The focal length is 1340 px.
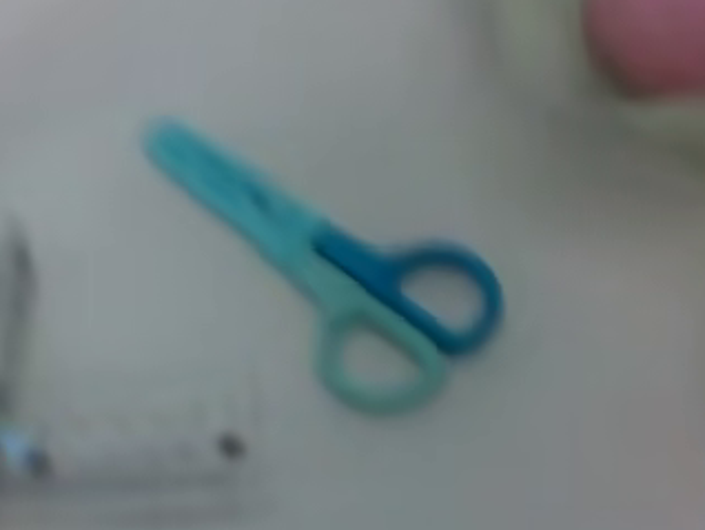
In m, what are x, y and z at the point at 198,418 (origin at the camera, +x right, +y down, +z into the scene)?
(-0.040, 0.040, 0.346)

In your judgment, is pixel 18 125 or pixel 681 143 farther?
pixel 18 125

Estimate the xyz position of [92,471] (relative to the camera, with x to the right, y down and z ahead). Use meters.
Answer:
(-0.067, 0.053, 0.339)

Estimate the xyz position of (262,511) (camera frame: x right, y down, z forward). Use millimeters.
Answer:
(-22, 61, 329)

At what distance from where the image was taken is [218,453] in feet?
1.11

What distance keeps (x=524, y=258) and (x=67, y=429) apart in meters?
0.13

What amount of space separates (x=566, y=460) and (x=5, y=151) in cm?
19.5

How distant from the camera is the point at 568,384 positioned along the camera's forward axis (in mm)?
343

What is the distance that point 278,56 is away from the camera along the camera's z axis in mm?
421

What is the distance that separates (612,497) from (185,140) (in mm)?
163

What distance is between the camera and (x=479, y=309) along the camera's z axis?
14.05 inches

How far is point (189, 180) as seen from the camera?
15.31 inches

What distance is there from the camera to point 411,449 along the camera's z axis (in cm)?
33.6

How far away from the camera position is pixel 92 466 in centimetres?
34.0

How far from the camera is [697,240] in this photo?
36.5 centimetres

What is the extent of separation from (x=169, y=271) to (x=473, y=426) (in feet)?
0.32

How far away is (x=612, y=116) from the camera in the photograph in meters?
0.39

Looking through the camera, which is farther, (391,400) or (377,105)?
(377,105)

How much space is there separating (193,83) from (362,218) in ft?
0.26

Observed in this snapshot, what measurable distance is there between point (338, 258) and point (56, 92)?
0.386 ft
